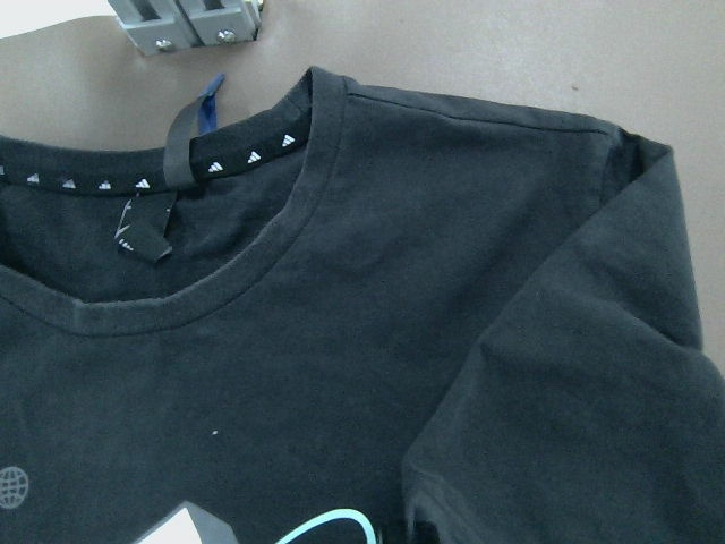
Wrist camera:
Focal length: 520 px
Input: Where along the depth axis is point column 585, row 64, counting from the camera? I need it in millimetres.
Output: 261
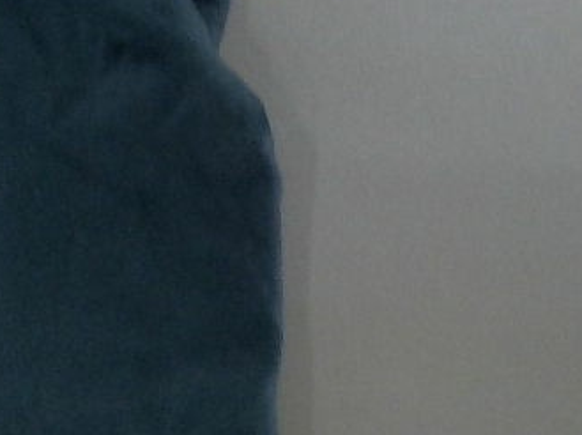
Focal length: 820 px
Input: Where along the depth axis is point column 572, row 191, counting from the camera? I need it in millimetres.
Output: 255
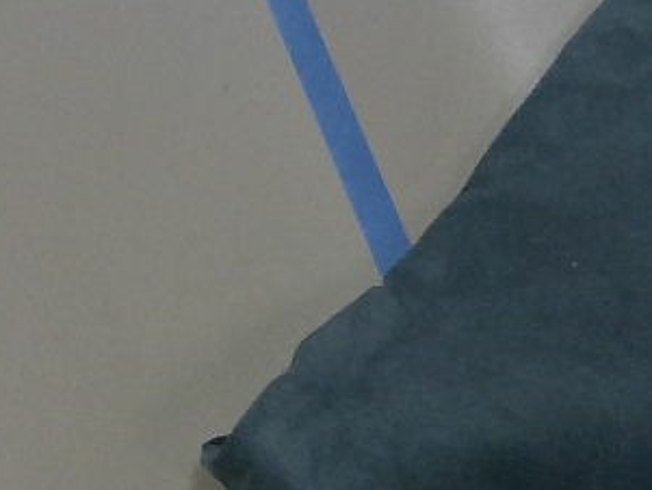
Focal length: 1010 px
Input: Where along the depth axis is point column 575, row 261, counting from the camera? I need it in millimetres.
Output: 244
